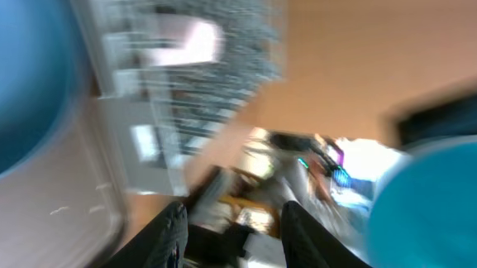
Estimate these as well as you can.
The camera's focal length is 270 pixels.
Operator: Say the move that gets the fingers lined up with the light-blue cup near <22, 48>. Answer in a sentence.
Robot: Getting the TCP in line with the light-blue cup near <22, 48> takes 7.9 in to the left and 0.8 in up.
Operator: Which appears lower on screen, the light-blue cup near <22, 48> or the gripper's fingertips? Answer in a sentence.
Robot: In the photo, the gripper's fingertips appear lower than the light-blue cup near <22, 48>.
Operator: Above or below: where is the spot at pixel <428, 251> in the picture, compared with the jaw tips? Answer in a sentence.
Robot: In the picture, the spot at pixel <428, 251> is below the jaw tips.
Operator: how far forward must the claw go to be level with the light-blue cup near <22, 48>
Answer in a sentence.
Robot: Ignoring sideways offset, the light-blue cup near <22, 48> is ahead of the fingertips along the tool axis by 7.4 in.
